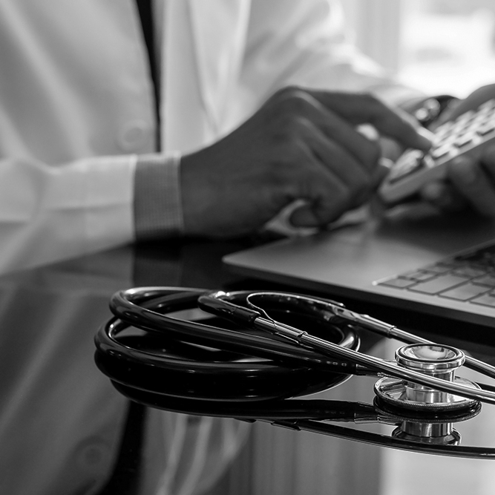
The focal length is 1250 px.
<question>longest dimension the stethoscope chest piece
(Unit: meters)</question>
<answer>0.04</answer>
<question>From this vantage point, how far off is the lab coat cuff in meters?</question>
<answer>0.95</answer>
